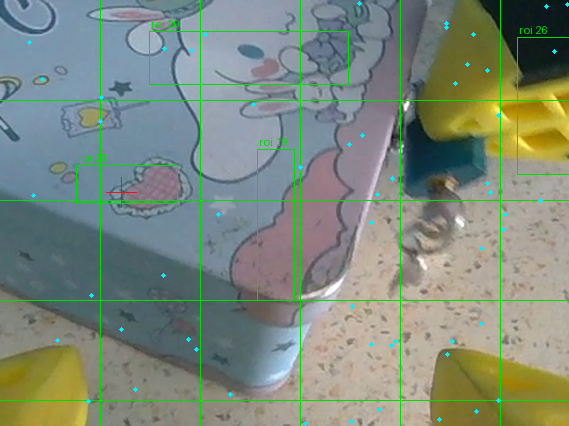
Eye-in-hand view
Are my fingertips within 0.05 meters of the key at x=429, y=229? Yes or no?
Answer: no
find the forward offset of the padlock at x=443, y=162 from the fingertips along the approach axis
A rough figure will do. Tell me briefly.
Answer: Something like 0.09 meters.
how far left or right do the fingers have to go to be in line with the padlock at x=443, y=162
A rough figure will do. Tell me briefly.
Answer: Roughly 0.05 meters right for the padlock at x=443, y=162.
